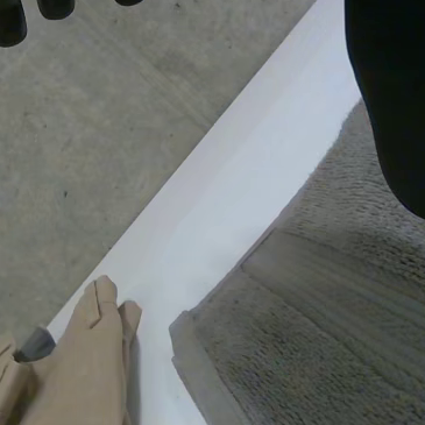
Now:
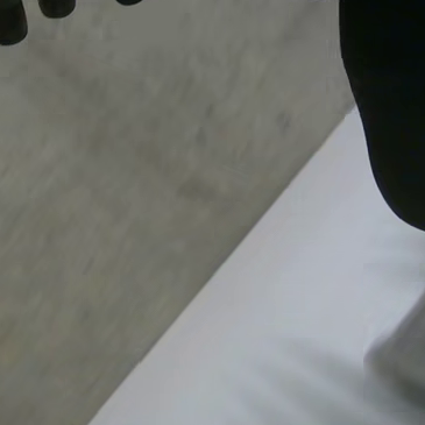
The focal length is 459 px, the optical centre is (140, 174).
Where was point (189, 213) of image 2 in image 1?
[167, 88]
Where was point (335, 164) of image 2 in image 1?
[316, 27]
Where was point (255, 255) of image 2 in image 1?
[233, 123]
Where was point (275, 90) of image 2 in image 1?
out of view
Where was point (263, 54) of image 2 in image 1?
out of view
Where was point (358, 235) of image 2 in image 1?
[332, 80]
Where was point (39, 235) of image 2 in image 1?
[14, 114]
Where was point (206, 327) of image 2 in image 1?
[184, 192]
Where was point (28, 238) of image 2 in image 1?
[3, 116]
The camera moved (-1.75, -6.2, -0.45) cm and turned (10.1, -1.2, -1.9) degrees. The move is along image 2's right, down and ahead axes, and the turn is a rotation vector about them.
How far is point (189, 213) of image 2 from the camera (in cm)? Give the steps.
In image 1: (167, 88)
Lens distortion: small
With the camera's turn undone = (167, 88) rotated by (-10.1, 1.2, 1.9) degrees = (178, 171)
Disparity in y = 171 - 213 = -42 px
Pixels from centre = 171 - 174 = -3 px
Depth = (focal length * move down - pixels from centre * move ahead) / disparity = (459 * (-6.2) - (-3) * (-0.45)) / (-42) = (-2845.8 - 1.35) / (-42) = -2847.15 / (-42) = 67.8 cm
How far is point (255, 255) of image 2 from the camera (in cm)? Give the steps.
In image 1: (233, 123)
Lens distortion: small
With the camera's turn undone = (233, 123) rotated by (-10.1, 1.2, 1.9) degrees = (243, 207)
Disparity in y = 207 - 255 = -48 px
Pixels from centre = 207 - 174 = 33 px
Depth = (focal length * move down - pixels from centre * move ahead) / disparity = (459 * (-6.2) - 33 * (-0.45)) / (-48) = (-2845.8 - (-14.85)) / (-48) = -2830.95 / (-48) = 59.0 cm
